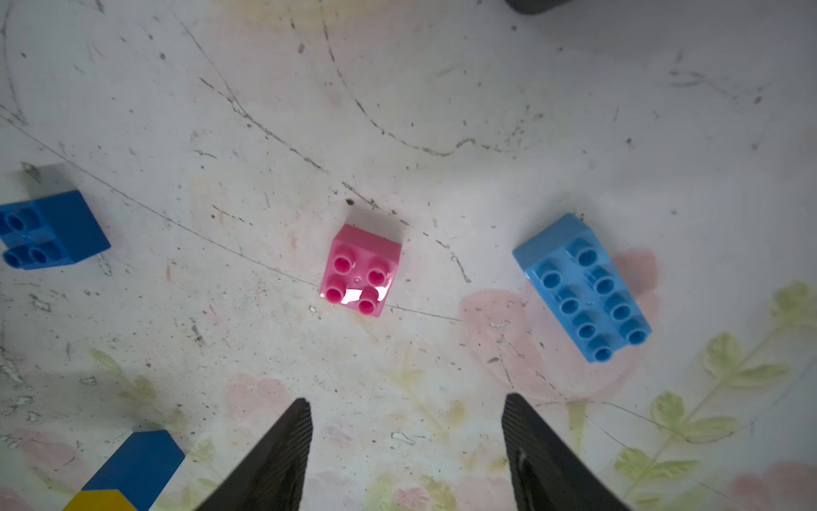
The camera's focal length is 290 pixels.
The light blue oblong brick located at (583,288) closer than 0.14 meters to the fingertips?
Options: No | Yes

Yes

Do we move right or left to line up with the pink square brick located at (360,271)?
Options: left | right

left

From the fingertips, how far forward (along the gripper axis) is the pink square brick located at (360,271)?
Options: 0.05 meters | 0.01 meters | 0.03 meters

0.05 meters

